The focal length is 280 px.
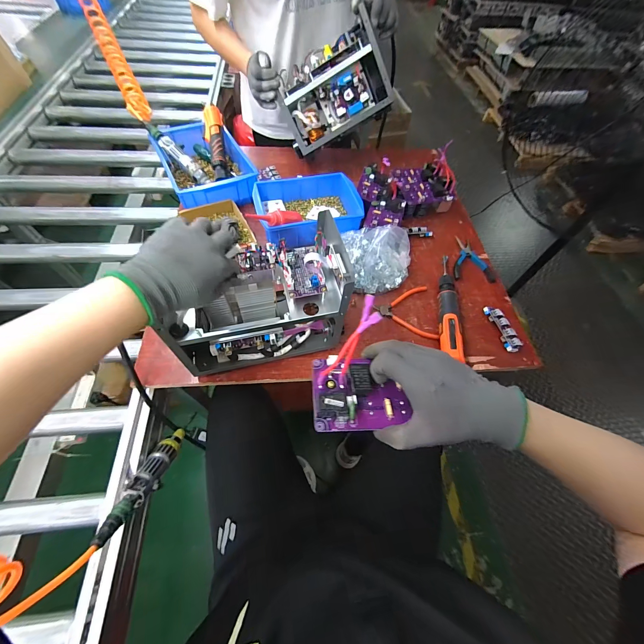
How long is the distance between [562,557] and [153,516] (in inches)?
62.69

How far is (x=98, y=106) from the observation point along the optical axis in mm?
1298

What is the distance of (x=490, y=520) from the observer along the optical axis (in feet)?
3.653

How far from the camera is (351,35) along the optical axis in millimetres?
690

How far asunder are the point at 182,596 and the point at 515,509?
1399 millimetres

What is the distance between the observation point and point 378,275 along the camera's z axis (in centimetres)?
64.5

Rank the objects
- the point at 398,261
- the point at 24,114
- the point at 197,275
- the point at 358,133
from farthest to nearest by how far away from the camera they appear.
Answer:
1. the point at 358,133
2. the point at 24,114
3. the point at 398,261
4. the point at 197,275

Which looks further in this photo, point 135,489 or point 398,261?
point 398,261

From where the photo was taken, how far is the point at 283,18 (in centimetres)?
72.5

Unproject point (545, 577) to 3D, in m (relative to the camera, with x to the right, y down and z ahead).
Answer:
(0.790, 0.904, 1.000)

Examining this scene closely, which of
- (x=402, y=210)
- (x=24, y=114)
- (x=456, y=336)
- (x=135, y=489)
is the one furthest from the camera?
(x=24, y=114)

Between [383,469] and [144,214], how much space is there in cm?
103.6

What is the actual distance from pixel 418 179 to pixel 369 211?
0.683 feet

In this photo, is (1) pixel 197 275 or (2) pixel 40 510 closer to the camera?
(1) pixel 197 275

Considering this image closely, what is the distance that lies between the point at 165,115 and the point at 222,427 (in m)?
1.400

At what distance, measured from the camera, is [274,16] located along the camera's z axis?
2.459ft

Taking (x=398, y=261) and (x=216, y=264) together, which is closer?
(x=216, y=264)

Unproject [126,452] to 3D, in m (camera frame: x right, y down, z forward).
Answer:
(-0.346, 0.231, 0.500)

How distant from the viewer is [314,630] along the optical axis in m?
0.213

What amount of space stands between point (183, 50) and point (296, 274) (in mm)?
2270

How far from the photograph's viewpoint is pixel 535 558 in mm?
1021

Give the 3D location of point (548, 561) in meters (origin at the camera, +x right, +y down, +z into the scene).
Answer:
(0.803, 0.849, 1.003)

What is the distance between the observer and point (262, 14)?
2.505 ft
